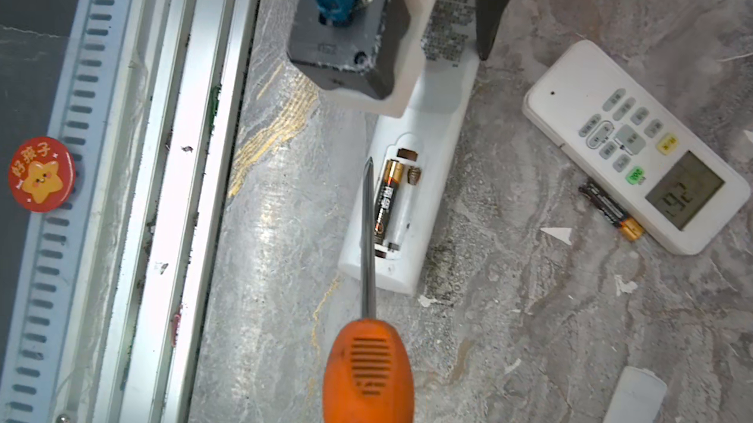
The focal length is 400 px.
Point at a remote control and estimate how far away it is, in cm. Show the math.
Pixel: (624, 138)
Edge pixels: (548, 71), (721, 228)
Size in pixels = √((721 - 548)² + (228 - 71)²) = 234 px
True size ≈ 13.2 cm
Distance from the camera = focal length · true size / size in pixels = 400 · 13.2 / 234 = 22.6 cm
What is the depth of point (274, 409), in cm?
25.8
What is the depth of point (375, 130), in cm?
26.7
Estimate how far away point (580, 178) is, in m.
0.255
